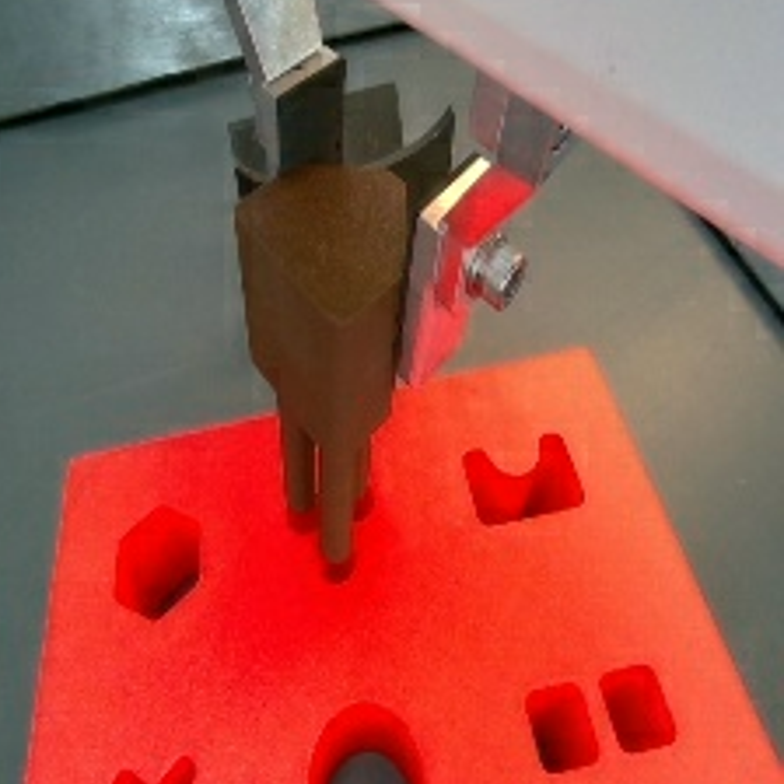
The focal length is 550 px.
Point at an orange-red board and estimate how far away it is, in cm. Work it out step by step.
Pixel: (540, 656)
Opposite edges: (54, 596), (701, 596)
Size in pixels = 701 - 54 = 647 px
True size ≈ 23.1 cm
Depth = focal length * true size / size in pixels = 550 * 23.1 / 647 = 19.6 cm
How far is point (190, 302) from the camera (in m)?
0.35
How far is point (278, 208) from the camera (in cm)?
13.1
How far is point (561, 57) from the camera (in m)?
0.07
